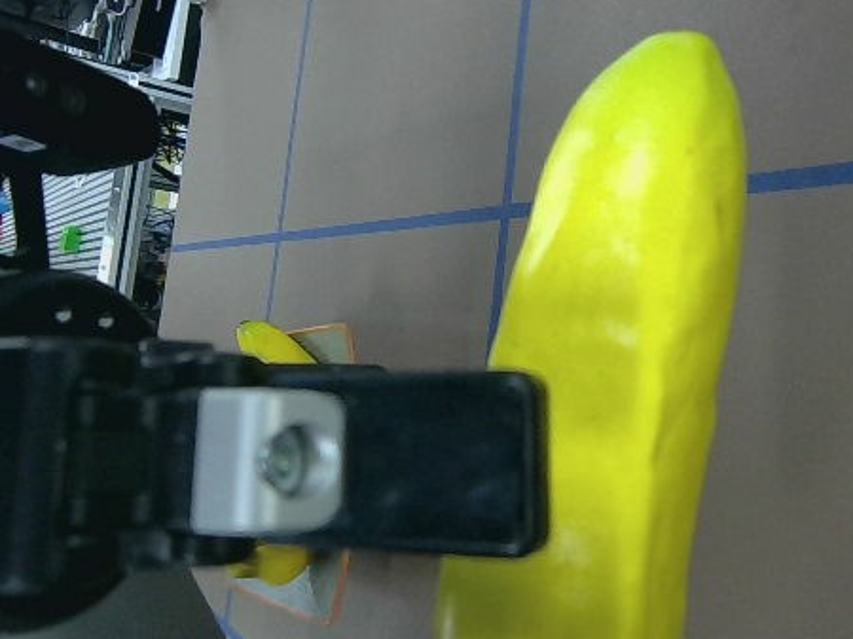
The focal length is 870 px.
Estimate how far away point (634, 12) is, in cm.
52.9
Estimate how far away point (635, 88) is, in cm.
14.8
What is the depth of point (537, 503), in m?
0.094
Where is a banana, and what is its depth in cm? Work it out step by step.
Location: (618, 302)
Opposite edges: (494, 355), (715, 389)
Apparent span = √((715 - 494)² + (389 - 355)²) = 224 px
Real span ≈ 3.6 cm
Depth = focal length · real span / apparent span = 870 · 3.6 / 224 = 14.0 cm
